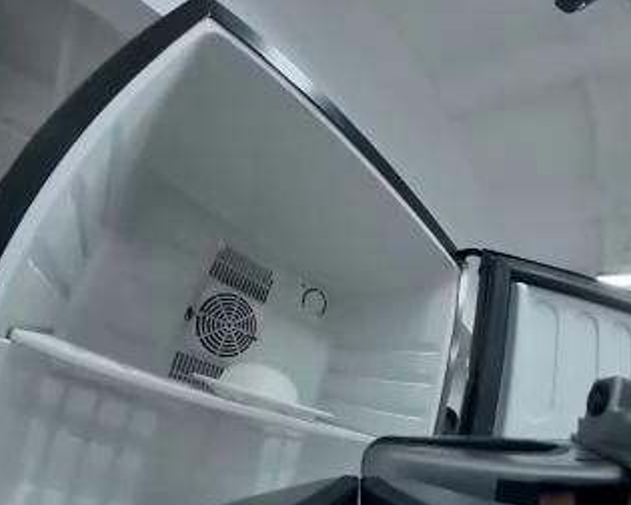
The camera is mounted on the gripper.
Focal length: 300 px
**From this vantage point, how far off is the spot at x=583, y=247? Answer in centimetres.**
292.2 centimetres

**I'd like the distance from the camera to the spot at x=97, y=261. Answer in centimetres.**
29.8 centimetres

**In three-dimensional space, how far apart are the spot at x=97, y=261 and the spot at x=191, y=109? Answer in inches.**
7.2 inches

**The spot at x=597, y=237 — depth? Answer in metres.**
2.739 metres

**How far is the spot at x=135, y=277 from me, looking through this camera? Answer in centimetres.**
32.6 centimetres

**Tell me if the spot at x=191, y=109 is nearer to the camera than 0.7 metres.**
Yes

